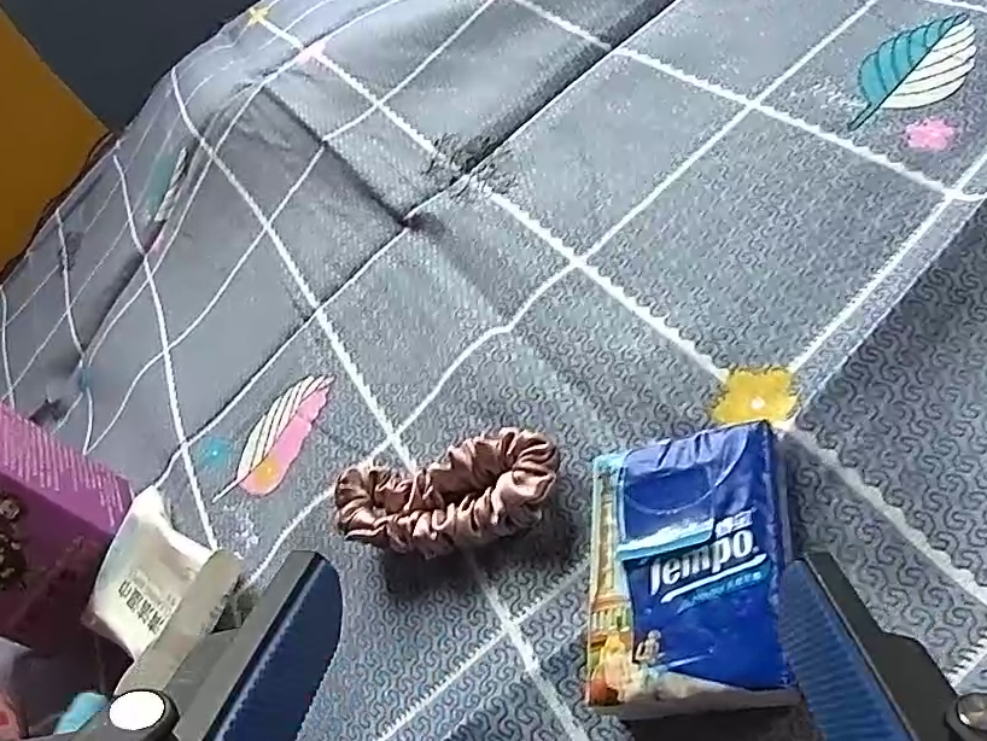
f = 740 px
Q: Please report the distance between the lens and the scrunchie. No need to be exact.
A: 25 cm.
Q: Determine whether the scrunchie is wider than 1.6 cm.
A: Yes.
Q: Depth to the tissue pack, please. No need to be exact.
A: 17 cm.
